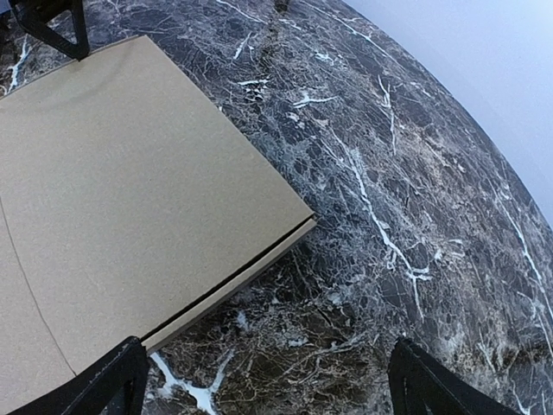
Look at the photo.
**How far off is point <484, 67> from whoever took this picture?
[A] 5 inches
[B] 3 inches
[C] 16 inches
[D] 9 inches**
C

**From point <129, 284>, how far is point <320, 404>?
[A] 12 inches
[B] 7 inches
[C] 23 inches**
B

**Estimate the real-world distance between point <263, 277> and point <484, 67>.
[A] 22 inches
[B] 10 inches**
A

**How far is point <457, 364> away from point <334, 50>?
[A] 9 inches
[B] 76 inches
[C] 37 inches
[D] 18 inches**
D

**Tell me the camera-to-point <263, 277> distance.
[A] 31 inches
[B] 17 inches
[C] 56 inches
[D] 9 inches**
D

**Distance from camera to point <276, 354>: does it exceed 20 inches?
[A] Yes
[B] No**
B

